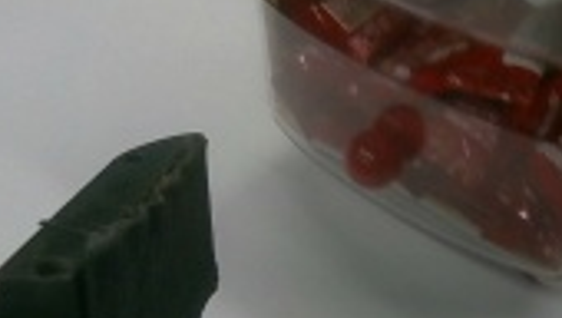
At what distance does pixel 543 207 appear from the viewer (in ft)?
0.646

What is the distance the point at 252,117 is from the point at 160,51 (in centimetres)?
6.3

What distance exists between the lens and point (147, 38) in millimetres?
346

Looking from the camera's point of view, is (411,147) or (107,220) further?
(411,147)

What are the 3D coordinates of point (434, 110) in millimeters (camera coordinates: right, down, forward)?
(44, -14, 202)

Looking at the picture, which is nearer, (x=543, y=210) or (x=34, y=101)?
(x=543, y=210)

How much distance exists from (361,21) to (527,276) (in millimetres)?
106

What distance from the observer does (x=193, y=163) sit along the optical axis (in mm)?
91

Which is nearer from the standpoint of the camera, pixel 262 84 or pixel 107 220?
pixel 107 220

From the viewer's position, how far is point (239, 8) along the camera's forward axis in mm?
357

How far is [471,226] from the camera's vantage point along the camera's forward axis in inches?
8.82

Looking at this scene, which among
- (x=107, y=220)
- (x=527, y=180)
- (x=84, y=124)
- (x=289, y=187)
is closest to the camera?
(x=107, y=220)

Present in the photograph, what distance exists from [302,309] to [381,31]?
96 mm

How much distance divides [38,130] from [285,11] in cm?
13.7

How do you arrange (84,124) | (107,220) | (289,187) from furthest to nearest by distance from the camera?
1. (84,124)
2. (289,187)
3. (107,220)

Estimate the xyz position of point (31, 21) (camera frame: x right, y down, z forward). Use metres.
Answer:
(-0.116, -0.066, 0.361)

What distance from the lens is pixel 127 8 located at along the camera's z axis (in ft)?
1.191

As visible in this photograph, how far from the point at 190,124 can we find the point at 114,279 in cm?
23.4

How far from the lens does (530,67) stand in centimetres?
18.9

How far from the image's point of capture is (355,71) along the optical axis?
214mm

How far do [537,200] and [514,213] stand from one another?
0.037 ft

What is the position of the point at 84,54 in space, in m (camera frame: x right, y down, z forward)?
(-0.087, -0.048, 0.342)

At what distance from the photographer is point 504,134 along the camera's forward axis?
18.9cm
